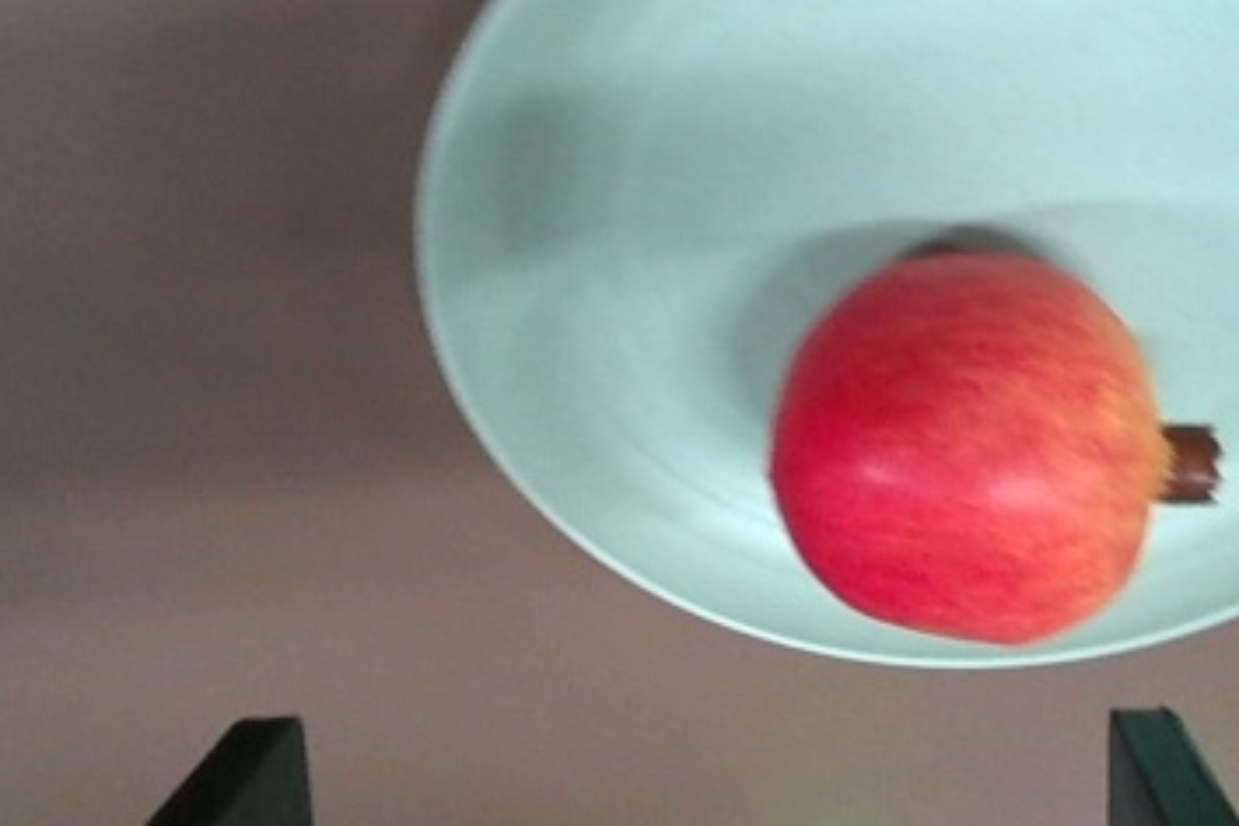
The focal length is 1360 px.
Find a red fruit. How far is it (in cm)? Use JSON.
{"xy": [967, 470], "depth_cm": 23.8}
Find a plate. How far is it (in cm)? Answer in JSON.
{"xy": [1097, 5], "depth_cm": 25.6}
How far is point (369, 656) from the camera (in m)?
0.392
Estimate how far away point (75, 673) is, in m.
0.402
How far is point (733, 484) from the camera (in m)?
0.327
